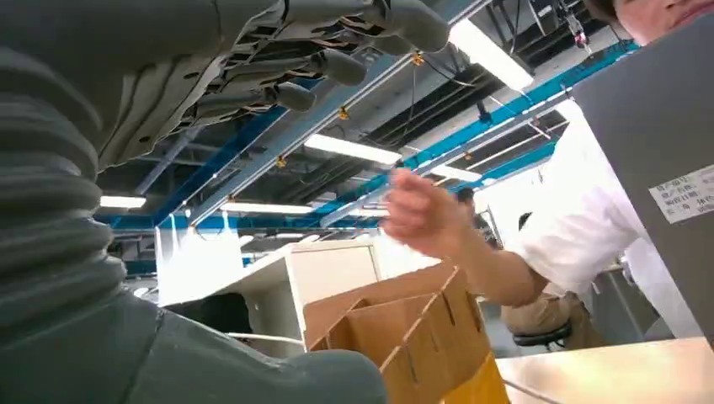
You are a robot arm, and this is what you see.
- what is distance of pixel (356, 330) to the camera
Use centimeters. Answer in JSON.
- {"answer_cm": 28.0}
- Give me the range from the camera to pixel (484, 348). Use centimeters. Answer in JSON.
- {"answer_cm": 23.0}
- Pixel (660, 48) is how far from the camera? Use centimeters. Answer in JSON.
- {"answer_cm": 21.0}
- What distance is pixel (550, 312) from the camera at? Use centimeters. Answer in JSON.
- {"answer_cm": 170.1}
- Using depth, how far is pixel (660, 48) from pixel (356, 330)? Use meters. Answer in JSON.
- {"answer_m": 0.271}
